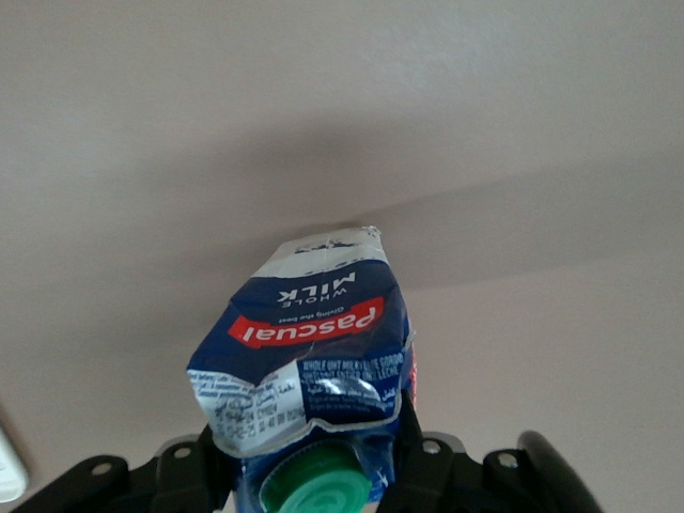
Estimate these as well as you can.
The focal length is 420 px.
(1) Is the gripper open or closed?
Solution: Partly open, around an object
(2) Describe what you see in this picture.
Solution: A blue, white and red Pascual whole milk carton with a green cap appears upside down between two black gripper fingers, against a plain pale surface.
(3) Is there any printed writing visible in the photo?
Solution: Yes, there is.
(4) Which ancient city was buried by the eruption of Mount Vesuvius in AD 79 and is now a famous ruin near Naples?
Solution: Pompeii
(5) Need to know the nearer one: point (x=473, y=189) or point (x=274, y=471).
Solution: Point (x=274, y=471)
(6) Need the closer of point (x=340, y=112) and the milk at (x=310, y=353) to the camera.
Solution: The milk at (x=310, y=353)
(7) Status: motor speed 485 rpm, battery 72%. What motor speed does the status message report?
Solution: 485 rpm
